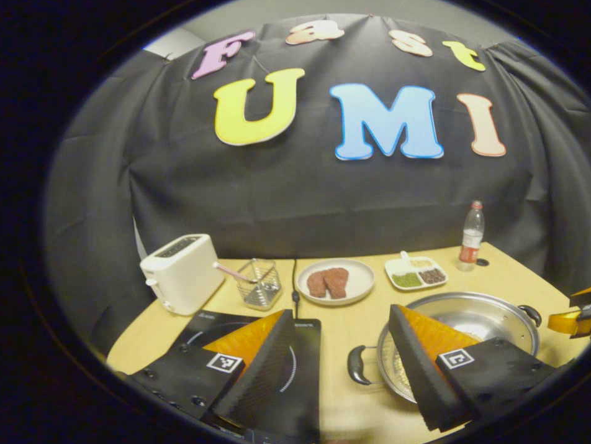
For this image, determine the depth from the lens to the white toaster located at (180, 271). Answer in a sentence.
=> The distance from the camera to the white toaster located at (180, 271) is 41.8 centimetres.
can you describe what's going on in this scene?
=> a two-fingered gripper is reaching over a wooden table set up like a little kitchen, with a toaster, a wire basket, a cooktop, a metal pot and a plate of what looks like meat. there's also a divided dish and a bottle towards the back. behind it all hangs a dark cloth with colourful letters on it.
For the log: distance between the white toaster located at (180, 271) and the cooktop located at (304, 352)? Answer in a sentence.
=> distance from the white toaster located at (180, 271) to the cooktop located at (304, 352) is roughly 35.1 centimetres
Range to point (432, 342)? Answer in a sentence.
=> The range from the camera to point (432, 342) is 7.0 centimetres.
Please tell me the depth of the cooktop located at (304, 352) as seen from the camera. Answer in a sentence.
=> The scene depth at the cooktop located at (304, 352) is 25.2 centimetres.
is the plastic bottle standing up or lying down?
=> standing upright
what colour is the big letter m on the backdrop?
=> the letter m is light blue.
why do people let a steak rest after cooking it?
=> resting lets the juices settle back into the meat so fewer run out when you cut it.
